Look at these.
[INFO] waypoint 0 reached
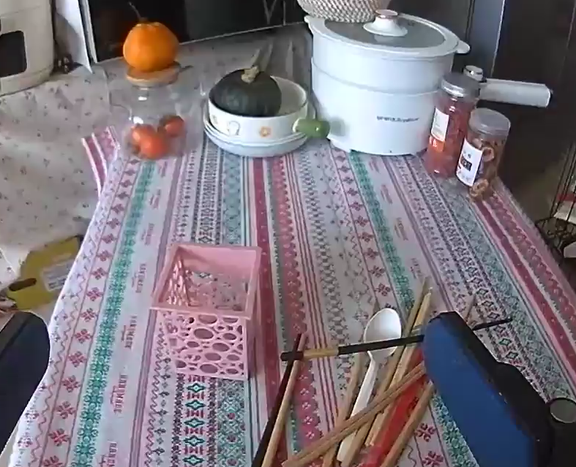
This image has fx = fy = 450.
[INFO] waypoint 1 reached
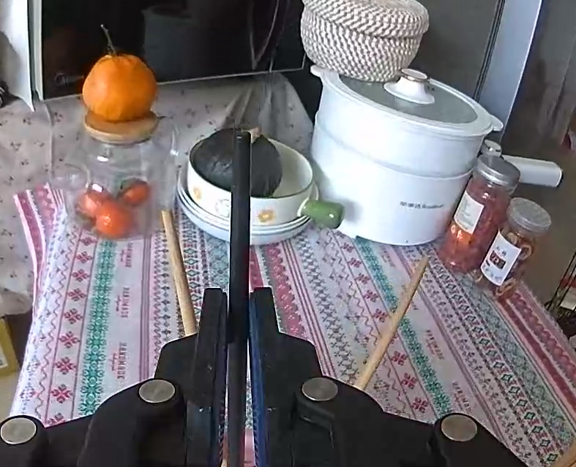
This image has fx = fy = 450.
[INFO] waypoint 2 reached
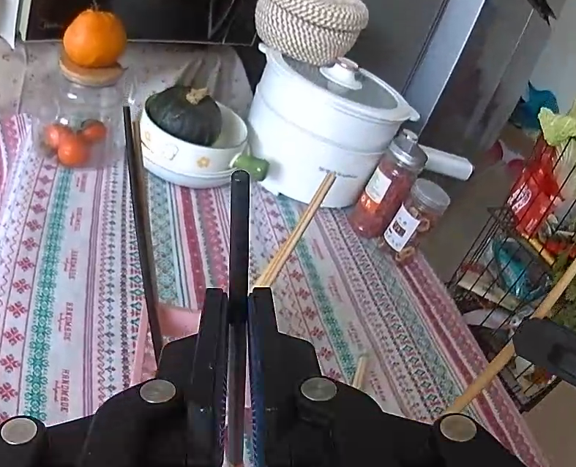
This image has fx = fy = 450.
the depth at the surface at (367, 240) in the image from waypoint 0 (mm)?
Roughly 543 millimetres.
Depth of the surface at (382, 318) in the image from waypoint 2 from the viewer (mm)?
About 549 millimetres.
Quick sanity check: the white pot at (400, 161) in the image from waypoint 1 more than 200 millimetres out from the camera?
Yes
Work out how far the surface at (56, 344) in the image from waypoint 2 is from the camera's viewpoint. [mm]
The surface at (56, 344) in the image from waypoint 2 sits about 348 millimetres away.
